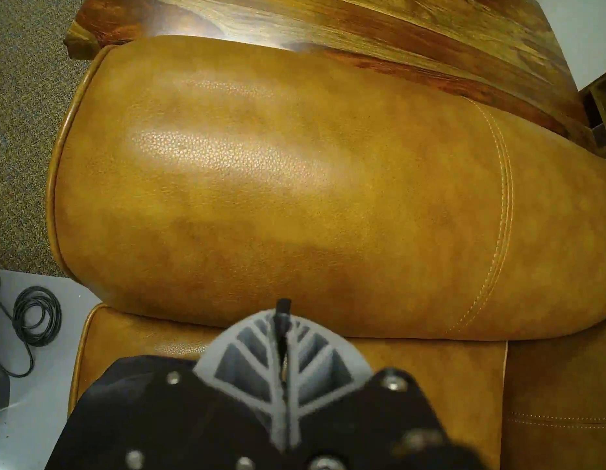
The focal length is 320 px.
Out of the spot at pixel (175, 76) and the spot at pixel (403, 393), the one further from the camera is the spot at pixel (175, 76).
Ranking the spot at pixel (429, 56) and the spot at pixel (364, 349) by depth, the farther comes out as the spot at pixel (429, 56).
The distance between the lens and the spot at pixel (533, 368) is 40.7 cm.
Along the camera's viewing axis, the spot at pixel (370, 212) is 22.7 cm out.
The range from the camera to the spot at pixel (573, 245) is 28.5 cm.
Taking depth into account, the spot at pixel (429, 56) and the spot at pixel (403, 393) are 68.0 cm apart.
